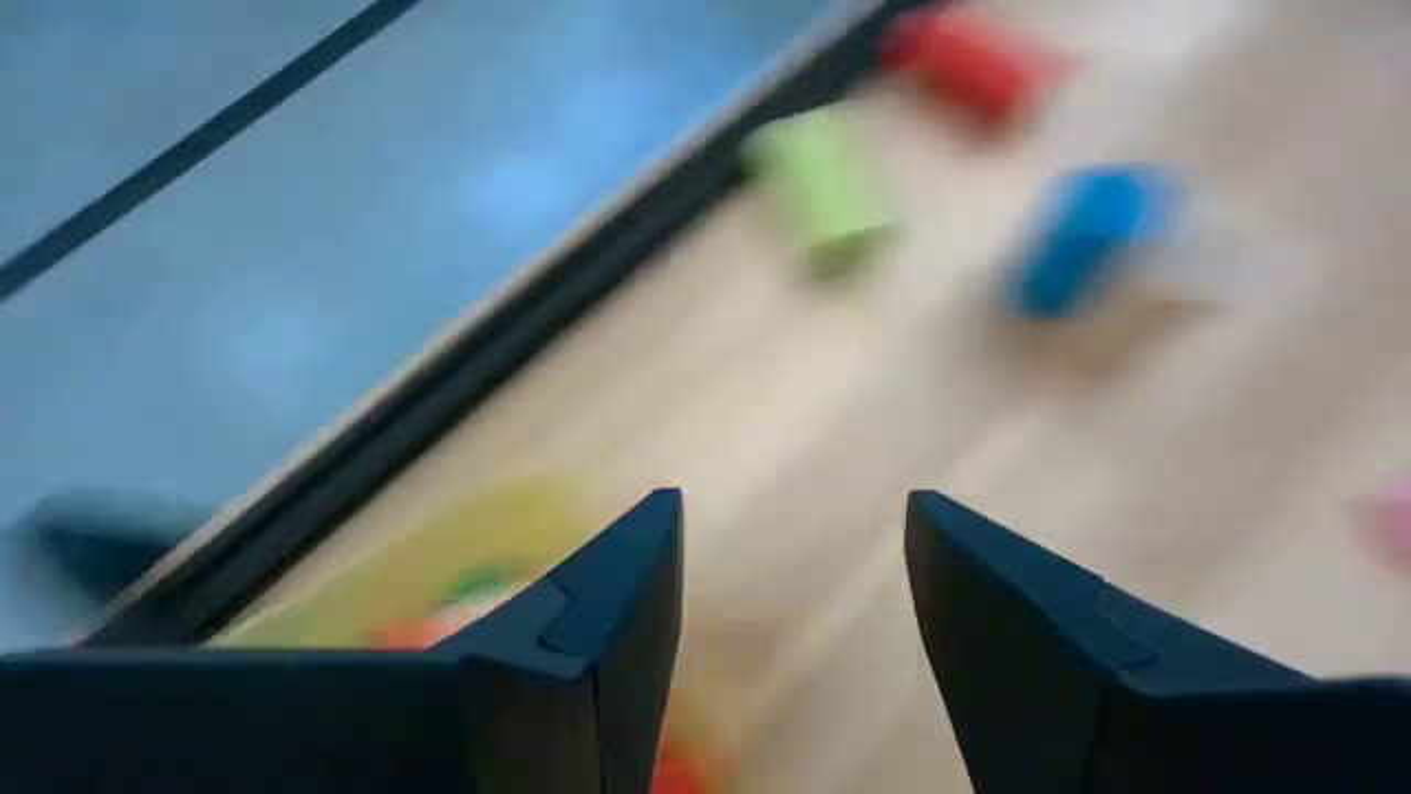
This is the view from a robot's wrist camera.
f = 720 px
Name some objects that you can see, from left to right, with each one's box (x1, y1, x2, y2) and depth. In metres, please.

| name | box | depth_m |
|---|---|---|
| green cylinder | [747, 106, 891, 276] | 0.282 |
| red cylinder | [882, 4, 1060, 124] | 0.297 |

